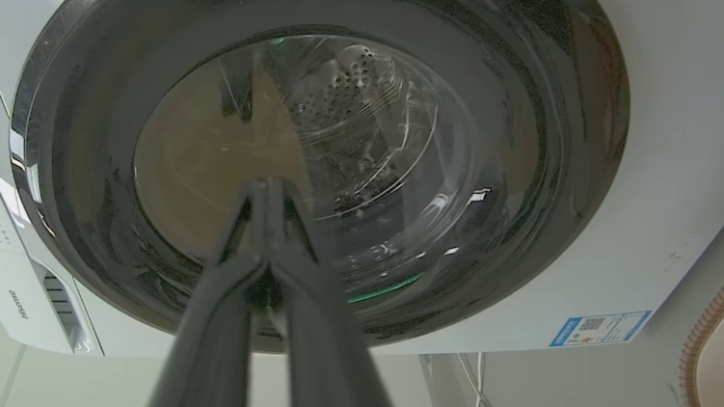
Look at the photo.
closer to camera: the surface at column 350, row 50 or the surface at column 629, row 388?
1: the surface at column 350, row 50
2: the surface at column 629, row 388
1

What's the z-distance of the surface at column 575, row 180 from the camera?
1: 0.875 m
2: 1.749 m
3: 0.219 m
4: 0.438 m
4

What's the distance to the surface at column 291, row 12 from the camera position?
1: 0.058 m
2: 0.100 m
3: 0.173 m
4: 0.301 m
4

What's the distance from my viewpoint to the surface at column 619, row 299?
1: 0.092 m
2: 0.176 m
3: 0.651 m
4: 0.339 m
3

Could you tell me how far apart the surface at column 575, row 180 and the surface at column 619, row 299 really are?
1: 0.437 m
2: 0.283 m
2

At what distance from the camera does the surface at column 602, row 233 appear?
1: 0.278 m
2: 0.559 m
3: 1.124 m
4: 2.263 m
2

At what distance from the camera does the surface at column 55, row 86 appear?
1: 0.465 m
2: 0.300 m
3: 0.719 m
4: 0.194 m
2

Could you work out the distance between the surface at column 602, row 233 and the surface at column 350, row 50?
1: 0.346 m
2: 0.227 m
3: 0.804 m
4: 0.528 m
1

